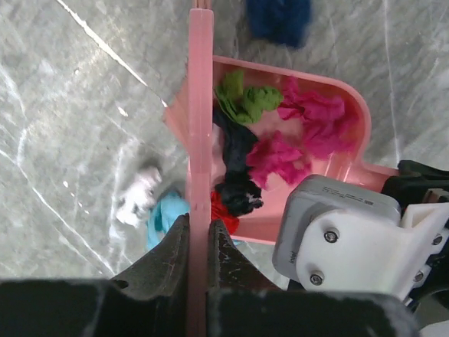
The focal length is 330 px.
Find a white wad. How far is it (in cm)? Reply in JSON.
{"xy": [139, 195], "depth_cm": 27.3}
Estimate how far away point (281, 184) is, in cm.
27.5
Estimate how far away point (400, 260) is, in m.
0.12
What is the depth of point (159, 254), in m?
0.10
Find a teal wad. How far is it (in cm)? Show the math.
Position in the image: (165, 215)
Edge pixels: (146, 234), (181, 196)
Size in the image = sqrt((181 - 146)^2 + (234 - 196)^2) = 52 px
Physical size ≈ 4.5 cm
Distance from the camera = focal length * physical size / size in the image = 330 * 4.5 / 52 = 28.6 cm
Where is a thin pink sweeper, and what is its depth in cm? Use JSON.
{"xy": [200, 92], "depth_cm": 12.7}
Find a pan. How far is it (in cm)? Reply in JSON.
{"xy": [331, 164], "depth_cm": 26.2}
